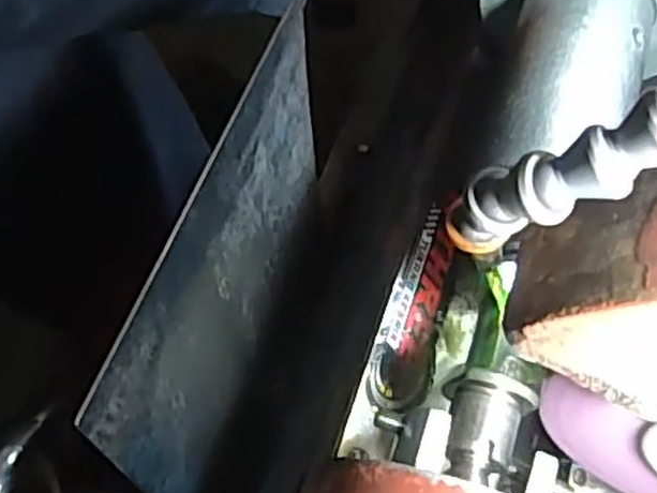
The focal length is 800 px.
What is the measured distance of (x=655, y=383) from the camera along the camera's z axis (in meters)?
0.189

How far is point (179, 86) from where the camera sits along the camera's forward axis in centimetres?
44.6

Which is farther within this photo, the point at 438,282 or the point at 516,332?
the point at 438,282

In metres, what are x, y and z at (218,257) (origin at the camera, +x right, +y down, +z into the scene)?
(-0.039, 0.004, 0.283)

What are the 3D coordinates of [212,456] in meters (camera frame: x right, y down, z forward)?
(-0.051, 0.091, 0.347)

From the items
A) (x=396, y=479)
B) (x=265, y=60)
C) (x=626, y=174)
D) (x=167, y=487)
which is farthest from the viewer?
(x=167, y=487)

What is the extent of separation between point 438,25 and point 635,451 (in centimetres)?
38.4

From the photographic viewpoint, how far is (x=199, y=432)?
0.323 m

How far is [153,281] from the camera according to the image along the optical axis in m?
0.232

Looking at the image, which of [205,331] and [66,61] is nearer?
[205,331]

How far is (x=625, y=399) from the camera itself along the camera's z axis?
19.9cm

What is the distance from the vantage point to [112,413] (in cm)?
23.1

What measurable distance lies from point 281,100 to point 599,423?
16.0 cm

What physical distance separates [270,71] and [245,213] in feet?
0.178

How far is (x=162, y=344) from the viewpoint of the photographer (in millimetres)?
254

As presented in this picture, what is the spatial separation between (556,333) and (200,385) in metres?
0.162

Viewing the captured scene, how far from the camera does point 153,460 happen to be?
10.98 inches

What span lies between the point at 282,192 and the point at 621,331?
188mm

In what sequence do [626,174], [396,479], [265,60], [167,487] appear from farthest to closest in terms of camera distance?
[167,487], [265,60], [396,479], [626,174]

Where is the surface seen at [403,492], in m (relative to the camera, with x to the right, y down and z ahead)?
(0.017, 0.056, 0.184)

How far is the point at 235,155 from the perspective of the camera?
27.1 centimetres

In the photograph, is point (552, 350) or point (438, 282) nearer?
point (552, 350)
